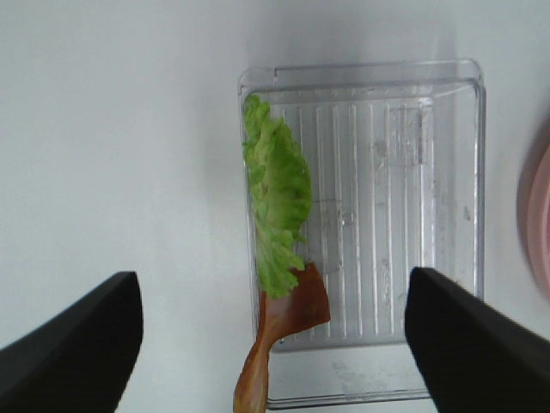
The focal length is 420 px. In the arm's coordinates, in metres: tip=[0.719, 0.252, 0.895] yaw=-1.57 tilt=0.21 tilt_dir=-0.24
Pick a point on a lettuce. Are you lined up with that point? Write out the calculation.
Lettuce: at (279, 180)
Going straight down, the gripper lands at: (261, 226)
Offset right in the image ~ 0.015 m
Offset up in the image ~ 0.012 m
Image right, in the arm's axes = (cos(yaw), sin(yaw)) = (cos(-1.57), sin(-1.57)) = (0.001, -1.000)
Image up, in the arm's axes = (-sin(yaw), cos(yaw)) = (1.000, 0.001)
Move = offset right * image right + offset up * image up = 0.015 * (0.001, -1.000) + 0.012 * (1.000, 0.001) = (0.012, -0.015) m
Goal = tip + move = (0.719, 0.252) + (0.012, -0.015) = (0.731, 0.237) m
Length of the move = sqrt(0.012**2 + (-0.015)**2) = 0.019 m
Lined up (within 0.02 m)? 0.019 < 0.02, so yes
